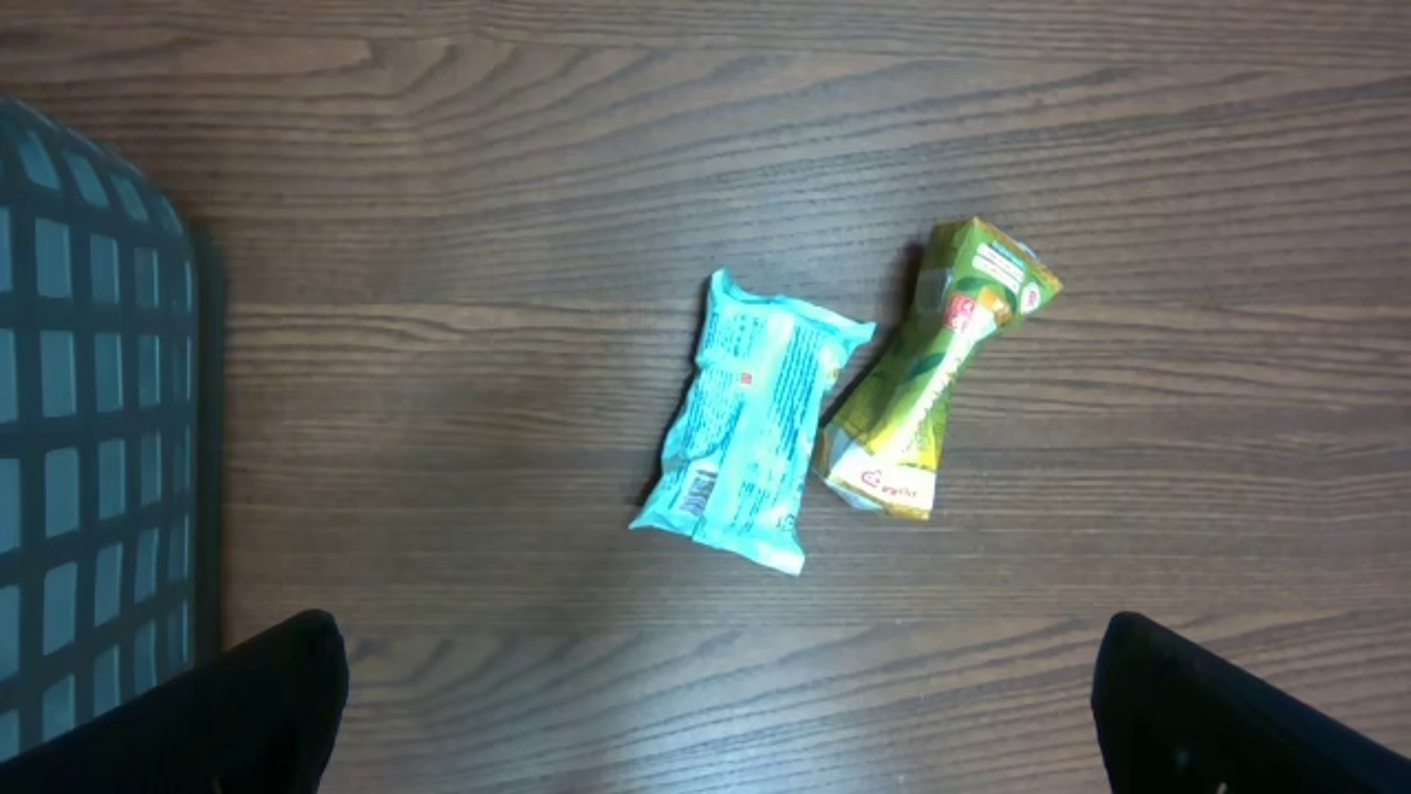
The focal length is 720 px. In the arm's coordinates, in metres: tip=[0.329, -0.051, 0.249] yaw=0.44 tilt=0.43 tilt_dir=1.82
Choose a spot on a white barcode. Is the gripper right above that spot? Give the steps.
White barcode: at (702, 477)
Going straight down, the gripper lands at: (659, 454)
Offset right in the image ≈ 0.019 m
Offset up in the image ≈ -0.009 m
Image right, in the arm's axes = (cos(yaw), sin(yaw)) = (cos(0.44), sin(0.44)) = (0.905, 0.426)
Image up, in the arm's axes = (-sin(yaw), cos(yaw)) = (-0.426, 0.905)
Move = offset right × image right + offset up × image up = 0.019 × (0.905, 0.426) + (-0.009) × (-0.426, 0.905) = (0.021, 0.000) m
New position = tip + move = (0.329, -0.051) + (0.021, 0.000) = (0.350, -0.051) m
Distance to move = √(0.021² + 0.000²) = 0.021 m
Lined up (within 0.02 m)? 0.021 ≥ 0.02, so no
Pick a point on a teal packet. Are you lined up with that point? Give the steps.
Teal packet: at (777, 349)
Going straight down, the gripper lands at: (659, 454)
Offset right in the image ≈ 0.052 m
Offset up in the image ≈ 0.050 m
Image right, in the arm's axes = (cos(yaw), sin(yaw)) = (cos(0.44), sin(0.44)) = (0.905, 0.426)
Image up, in the arm's axes = (-sin(yaw), cos(yaw)) = (-0.426, 0.905)
Move = offset right × image right + offset up × image up = 0.052 × (0.905, 0.426) + 0.050 × (-0.426, 0.905) = (0.026, 0.067) m
New position = tip + move = (0.329, -0.051) + (0.026, 0.067) = (0.355, 0.016) m
Distance to move = √(0.026² + 0.067²) = 0.072 m
Lined up (within 0.02 m)? 0.072 ≥ 0.02, so no
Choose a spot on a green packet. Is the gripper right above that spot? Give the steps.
Green packet: at (986, 285)
Going straight down, the gripper lands at: (659, 454)
Offset right in the image ≈ 0.133 m
Offset up in the image ≈ 0.076 m
Image right, in the arm's axes = (cos(yaw), sin(yaw)) = (cos(0.44), sin(0.44)) = (0.905, 0.426)
Image up, in the arm's axes = (-sin(yaw), cos(yaw)) = (-0.426, 0.905)
Move = offset right × image right + offset up × image up = 0.133 × (0.905, 0.426) + 0.076 × (-0.426, 0.905) = (0.088, 0.125) m
New position = tip + move = (0.329, -0.051) + (0.088, 0.125) = (0.417, 0.074) m
Distance to move = √(0.088² + 0.125²) = 0.153 m
Lined up (within 0.02 m)? 0.153 ≥ 0.02, so no
